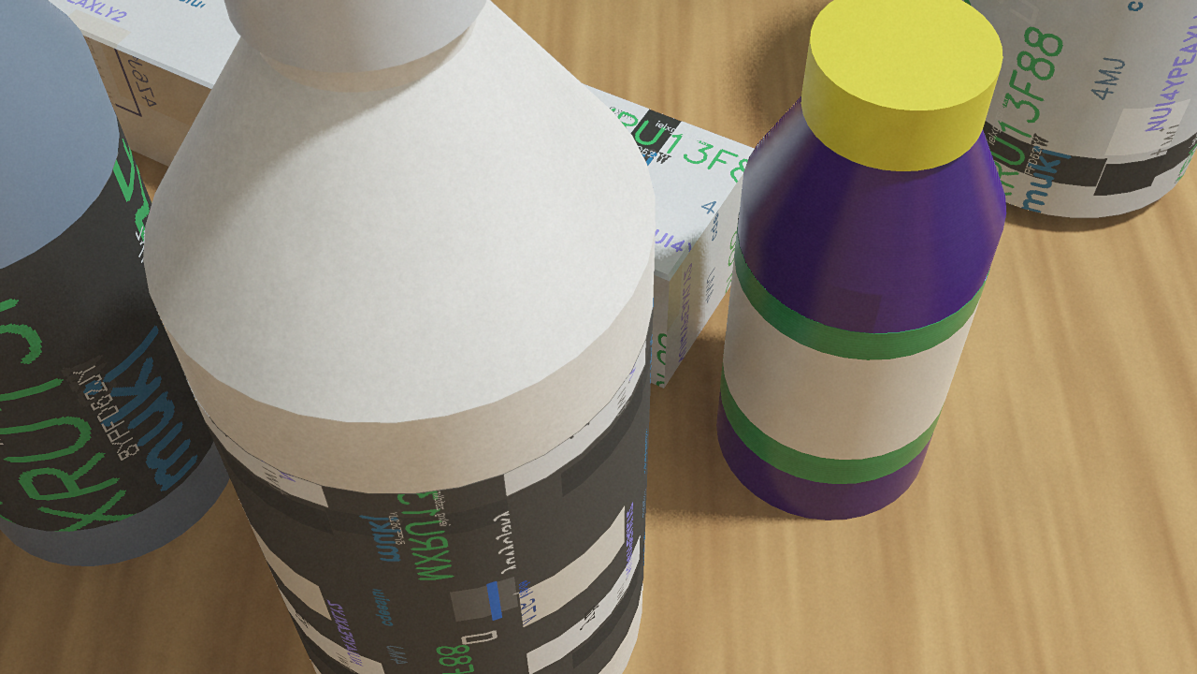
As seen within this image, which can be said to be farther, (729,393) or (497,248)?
(729,393)

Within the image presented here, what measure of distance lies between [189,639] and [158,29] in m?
0.147

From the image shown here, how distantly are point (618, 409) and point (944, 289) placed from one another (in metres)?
0.070

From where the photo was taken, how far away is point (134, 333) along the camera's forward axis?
0.240 meters

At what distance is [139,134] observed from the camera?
0.344 meters

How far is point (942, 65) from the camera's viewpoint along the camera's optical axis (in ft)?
0.681

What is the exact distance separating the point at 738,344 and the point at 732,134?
11.0 centimetres

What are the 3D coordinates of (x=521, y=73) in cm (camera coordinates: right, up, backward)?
(-0.9, 3.1, -16.0)

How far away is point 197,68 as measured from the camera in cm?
31.3

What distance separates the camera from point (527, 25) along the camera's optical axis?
38.2cm

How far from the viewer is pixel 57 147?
20.5 centimetres

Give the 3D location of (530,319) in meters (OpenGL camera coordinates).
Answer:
(-0.008, 0.002, -0.162)

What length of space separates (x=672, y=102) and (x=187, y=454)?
0.163m

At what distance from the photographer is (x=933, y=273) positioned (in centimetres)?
22.3

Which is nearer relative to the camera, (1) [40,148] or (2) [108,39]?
(1) [40,148]

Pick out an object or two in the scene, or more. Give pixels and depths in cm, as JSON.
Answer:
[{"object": "bottle", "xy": [861, 256], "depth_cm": 22.1}]

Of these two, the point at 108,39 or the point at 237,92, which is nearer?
the point at 237,92

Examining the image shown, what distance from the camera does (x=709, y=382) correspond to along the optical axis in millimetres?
306
